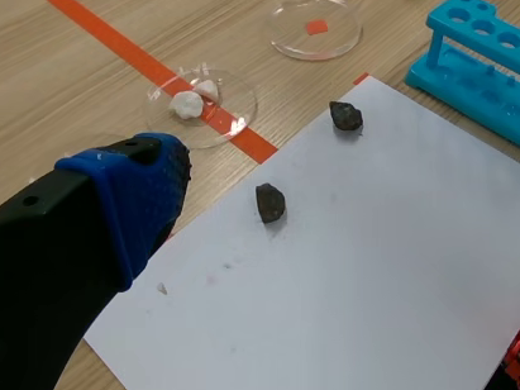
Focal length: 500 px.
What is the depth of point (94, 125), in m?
0.403
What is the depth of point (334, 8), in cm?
50.5
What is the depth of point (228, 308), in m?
0.311
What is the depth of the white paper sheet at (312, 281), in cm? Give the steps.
Physical span ≈ 21.1 cm
Edges: (204, 213), (482, 388)
Apparent span = √((482 - 204)² + (388 - 213)²) = 328 px
Depth = focal length × physical span / apparent span = 500 × 21.1 / 328 = 32.2 cm
